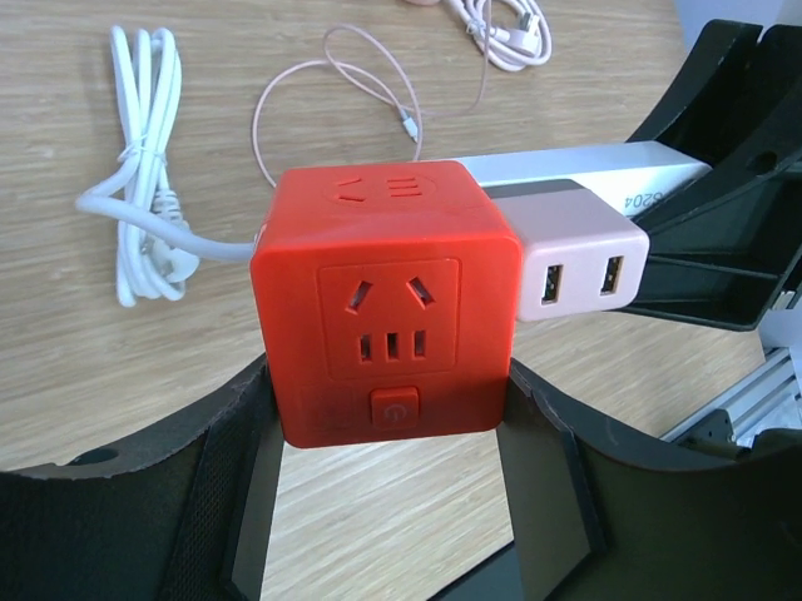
In reality, the red plug cube is 5.6 centimeters wide.
Measured from the camera, the farther of the red plug cube and the pink adapter is the pink adapter.
